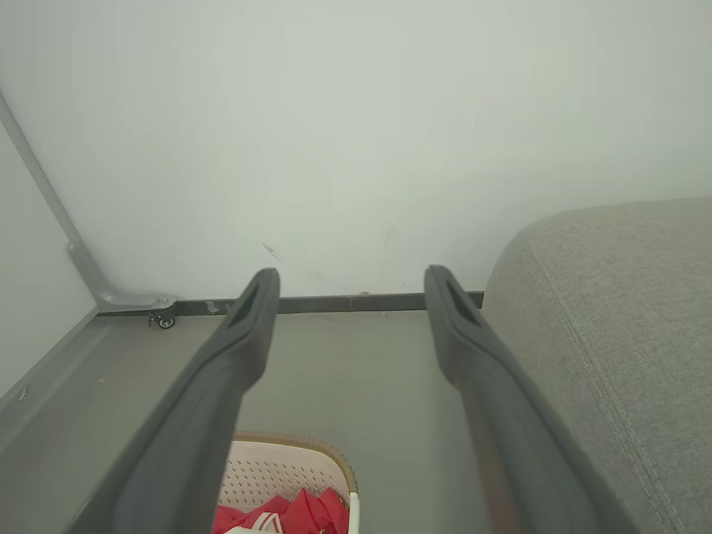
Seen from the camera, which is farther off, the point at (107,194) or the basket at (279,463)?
That would be the point at (107,194).
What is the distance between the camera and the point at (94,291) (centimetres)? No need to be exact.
About 88 cm from the camera.
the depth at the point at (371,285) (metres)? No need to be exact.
The depth is 0.83 m.
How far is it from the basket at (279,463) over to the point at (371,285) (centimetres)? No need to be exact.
They're about 44 cm apart.
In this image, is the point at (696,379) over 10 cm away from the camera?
yes
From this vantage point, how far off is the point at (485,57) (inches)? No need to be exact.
The camera is 23 in from the point at (485,57).
